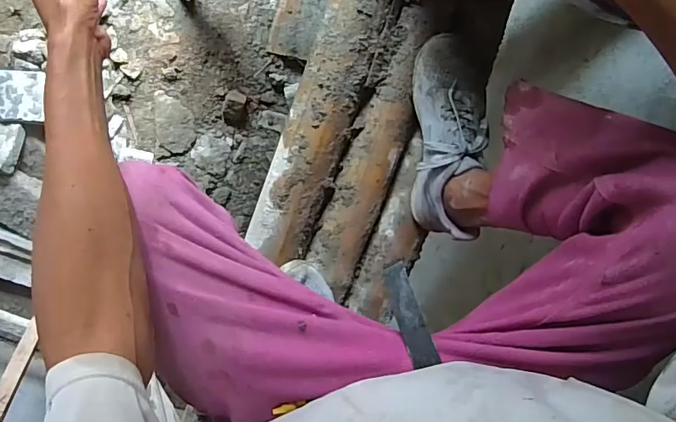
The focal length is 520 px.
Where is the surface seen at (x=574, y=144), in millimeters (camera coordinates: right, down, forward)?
(200, -51, 404)

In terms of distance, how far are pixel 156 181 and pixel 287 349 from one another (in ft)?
0.557

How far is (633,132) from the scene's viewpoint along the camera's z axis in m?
0.335

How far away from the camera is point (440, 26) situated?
0.660m

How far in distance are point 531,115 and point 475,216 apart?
0.523ft

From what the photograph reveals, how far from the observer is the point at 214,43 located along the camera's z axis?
1.973m

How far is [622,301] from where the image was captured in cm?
31.6

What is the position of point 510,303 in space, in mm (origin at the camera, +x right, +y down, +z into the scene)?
(148, 81, 426)

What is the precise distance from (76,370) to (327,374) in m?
0.208

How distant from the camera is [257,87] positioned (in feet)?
6.699

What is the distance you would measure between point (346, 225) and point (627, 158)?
44.7 centimetres

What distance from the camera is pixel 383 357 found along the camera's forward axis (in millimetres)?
417

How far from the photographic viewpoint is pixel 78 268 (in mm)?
304

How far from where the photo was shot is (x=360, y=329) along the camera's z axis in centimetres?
43.4

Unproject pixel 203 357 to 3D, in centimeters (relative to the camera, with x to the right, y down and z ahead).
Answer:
(-10.8, 12.4, 41.4)

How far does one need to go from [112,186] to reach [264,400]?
0.226 meters

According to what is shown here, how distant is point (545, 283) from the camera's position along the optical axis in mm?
399

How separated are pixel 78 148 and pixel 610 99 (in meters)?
0.898
